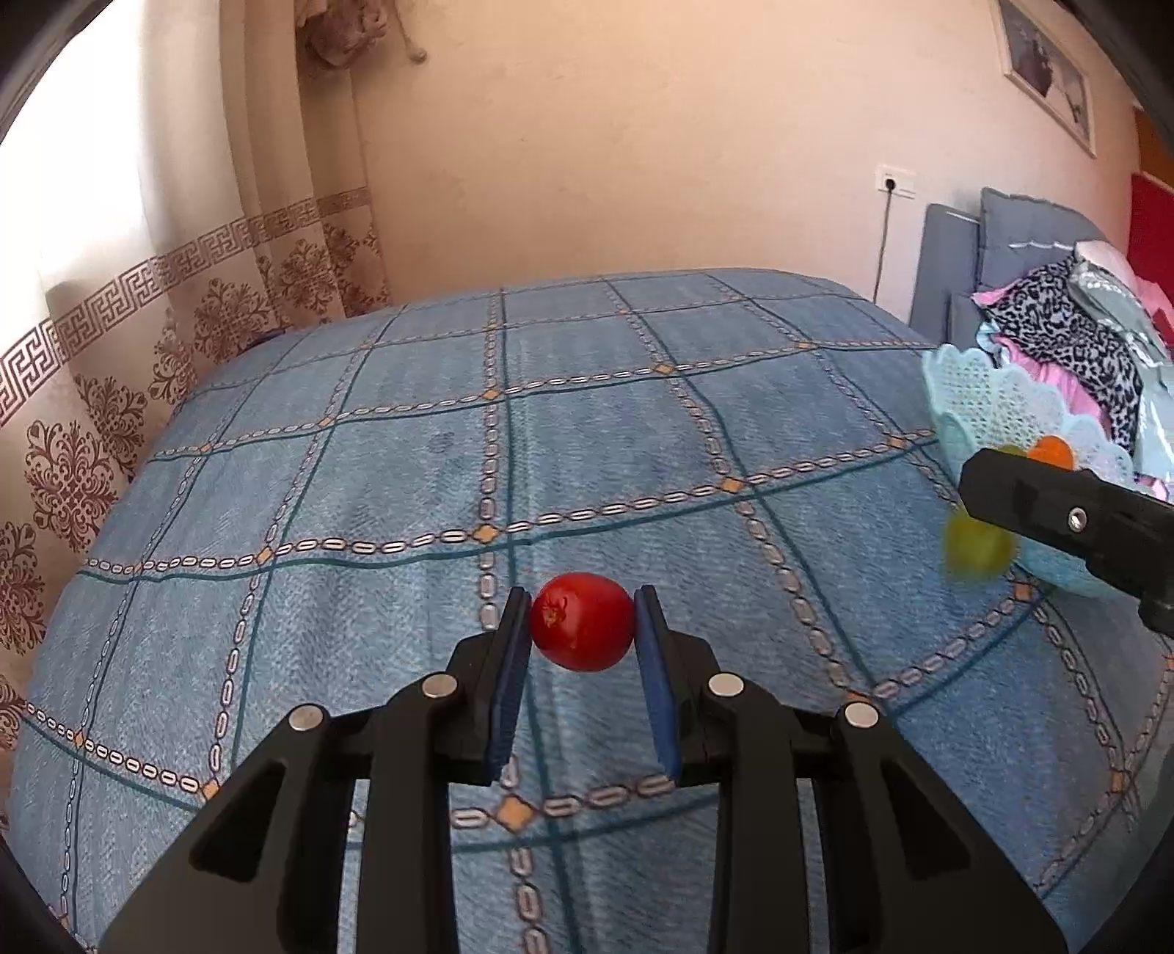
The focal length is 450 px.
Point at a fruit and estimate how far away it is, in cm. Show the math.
Position in the image: (580, 617)
Opposite edges: (582, 572), (582, 671)
Apparent size = 671 - 572 = 99 px
Actual size: about 2.6 cm
Distance = focal length * actual size / apparent size = 450 * 2.6 / 99 = 11.8 cm
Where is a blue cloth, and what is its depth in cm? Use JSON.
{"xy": [344, 505], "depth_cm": 22.3}
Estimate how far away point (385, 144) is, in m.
0.793
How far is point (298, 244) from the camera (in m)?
0.584
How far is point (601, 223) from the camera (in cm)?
101.8
